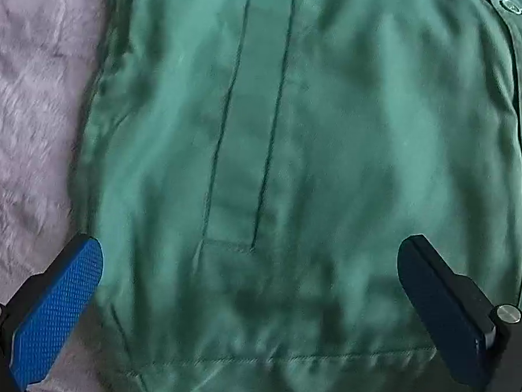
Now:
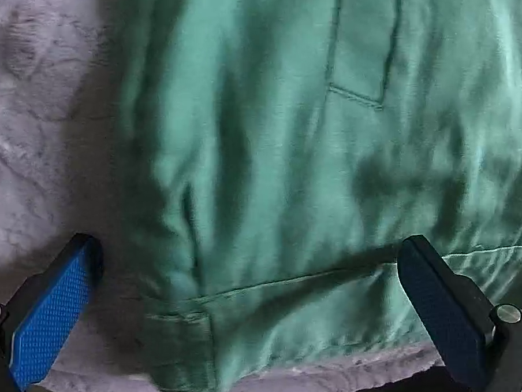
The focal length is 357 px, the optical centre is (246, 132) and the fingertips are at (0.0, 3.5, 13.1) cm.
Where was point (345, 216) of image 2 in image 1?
[228, 326]
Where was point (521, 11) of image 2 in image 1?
[455, 106]
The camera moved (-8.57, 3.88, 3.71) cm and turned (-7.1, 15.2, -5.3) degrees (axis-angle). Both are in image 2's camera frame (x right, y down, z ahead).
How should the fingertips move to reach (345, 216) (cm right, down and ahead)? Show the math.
In image 1: (228, 326)
Lens distortion: large, but it mostly cancels out here
Corrected for the turn = (228, 326) rotated by (7.1, -15.2, 5.3) degrees = (117, 274)
Disparity in x = 117 − 345 = -228 px
Pixels from centre = 117 − 246 = -129 px
Depth = (focal length × move right − pixels from centre × move ahead) / disparity = (357 × (-8.57) − (-129) × 3.71) / (-228) = (-3059.49 − (-478.59)) / (-228) = -2580.9 / (-228) = 11.3 cm
Right of the camera ≈ 3.3 cm
Down from the camera ≈ 2.8 cm
From the fingertips = (right, down, depth) − fingertips = (3.3, 2.8, 11.3) − (0.0, 3.5, 13.1) = (3.3, -0.7, -1.8) cm
If I closed now, would that point be between the fingertips? maybe
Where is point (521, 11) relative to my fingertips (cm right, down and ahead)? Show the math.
In image 1: (455, 106)
Lens distortion: too large to triangulate
Depth ≈ 14.3 cm
Right of the camera ≈ 15.0 cm
Down from the camera ≈ -6.6 cm
From the fingertips = (right, down, depth) − fingertips = (15.0, -6.6, 14.3) − (0.0, 3.5, 13.1) = (15.0, -10.1, 1.2) cm
If I closed now, would that point be between the fingertips? no
